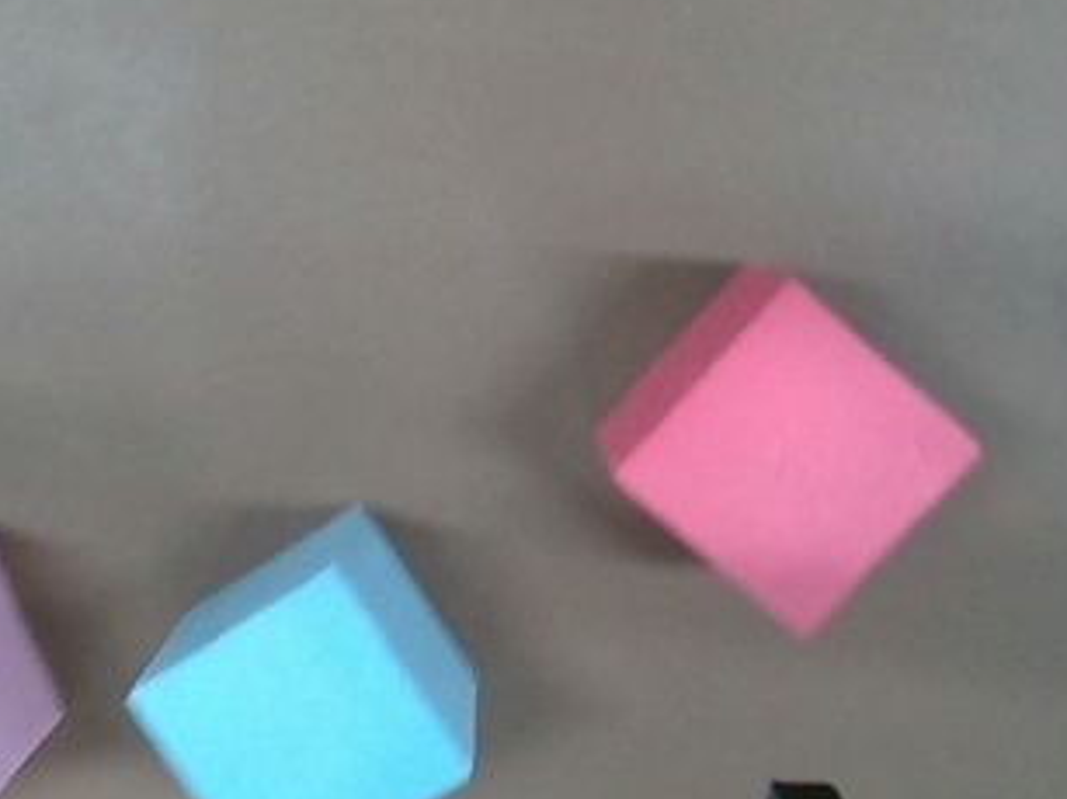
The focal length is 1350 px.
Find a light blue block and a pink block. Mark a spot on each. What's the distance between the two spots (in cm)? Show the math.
Light blue block: at (307, 699), depth ≈ 31.4 cm
Pink block: at (769, 439), depth ≈ 30.3 cm
Offset in the image plane ≈ 12.2 cm
Depth offset = 31.4 - 30.3 = 1.1 cm
Distance = √(offset in the image plane² + depth offset²) = √(12.2² + 1.1²) = 12.2 cm
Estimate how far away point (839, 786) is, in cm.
37.5
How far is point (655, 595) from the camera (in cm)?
36.9
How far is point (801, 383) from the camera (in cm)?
30.1
